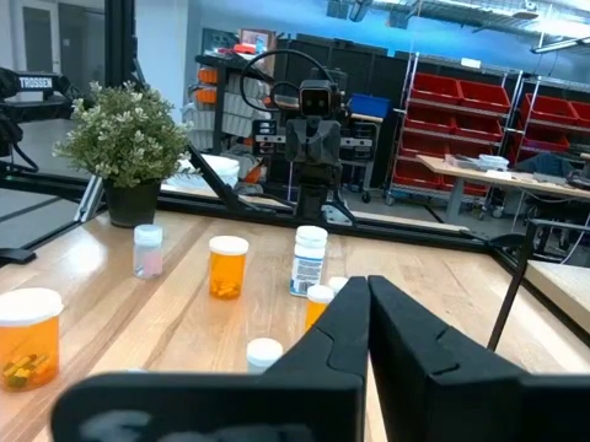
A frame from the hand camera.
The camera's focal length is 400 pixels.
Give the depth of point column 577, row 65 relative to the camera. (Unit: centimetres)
430.5 centimetres
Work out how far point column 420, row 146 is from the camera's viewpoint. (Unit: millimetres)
4280 millimetres
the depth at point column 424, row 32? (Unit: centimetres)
435.0 centimetres
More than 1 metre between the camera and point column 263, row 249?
no
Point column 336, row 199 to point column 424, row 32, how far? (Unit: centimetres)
433.1 centimetres
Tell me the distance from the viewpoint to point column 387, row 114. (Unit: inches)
165.1 inches
